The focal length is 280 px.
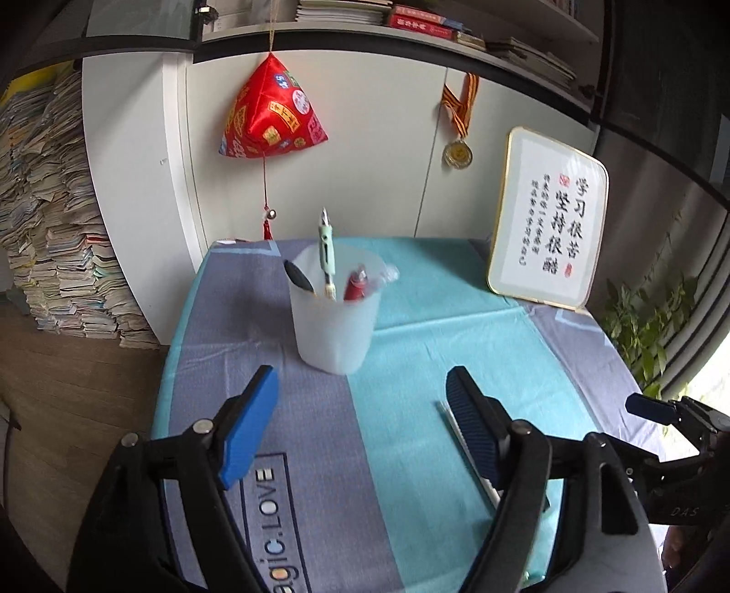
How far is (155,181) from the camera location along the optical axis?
1.324 feet

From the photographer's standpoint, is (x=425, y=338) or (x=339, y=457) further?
(x=425, y=338)

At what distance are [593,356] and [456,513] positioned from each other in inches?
11.47

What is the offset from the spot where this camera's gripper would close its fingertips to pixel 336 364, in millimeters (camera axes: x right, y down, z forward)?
(-26, 24, 109)

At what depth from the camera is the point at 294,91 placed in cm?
35.4

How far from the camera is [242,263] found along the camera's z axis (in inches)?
13.82

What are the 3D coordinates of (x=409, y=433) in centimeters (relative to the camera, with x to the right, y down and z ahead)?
(3.5, 11.3, 21.1)

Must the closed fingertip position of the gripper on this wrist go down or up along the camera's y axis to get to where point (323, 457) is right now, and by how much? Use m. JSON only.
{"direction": "down", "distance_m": 0.088}

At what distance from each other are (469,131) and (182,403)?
2.242ft

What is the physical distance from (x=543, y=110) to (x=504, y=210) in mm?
460

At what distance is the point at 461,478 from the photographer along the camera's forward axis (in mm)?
182

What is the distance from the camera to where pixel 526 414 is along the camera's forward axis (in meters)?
0.23

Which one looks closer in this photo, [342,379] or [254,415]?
[254,415]

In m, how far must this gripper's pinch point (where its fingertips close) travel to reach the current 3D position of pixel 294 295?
0.09

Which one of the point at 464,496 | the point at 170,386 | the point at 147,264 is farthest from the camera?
the point at 147,264

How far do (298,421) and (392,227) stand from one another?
21.28 inches

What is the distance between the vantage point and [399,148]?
528 mm

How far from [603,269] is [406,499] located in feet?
2.89

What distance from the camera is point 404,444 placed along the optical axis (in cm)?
20.4

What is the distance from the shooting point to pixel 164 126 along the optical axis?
1.113 feet

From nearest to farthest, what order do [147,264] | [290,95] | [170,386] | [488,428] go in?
[488,428] < [170,386] < [290,95] < [147,264]

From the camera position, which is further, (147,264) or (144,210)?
(147,264)

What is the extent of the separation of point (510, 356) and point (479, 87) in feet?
1.80

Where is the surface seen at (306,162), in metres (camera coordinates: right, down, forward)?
(-0.123, -0.276, 0.516)

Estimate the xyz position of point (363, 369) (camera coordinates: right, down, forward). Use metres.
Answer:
(-0.003, 0.067, 0.256)

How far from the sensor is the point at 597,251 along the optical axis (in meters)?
0.32

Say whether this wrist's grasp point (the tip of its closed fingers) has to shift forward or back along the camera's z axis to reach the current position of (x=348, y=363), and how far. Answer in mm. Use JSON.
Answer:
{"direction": "forward", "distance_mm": 111}
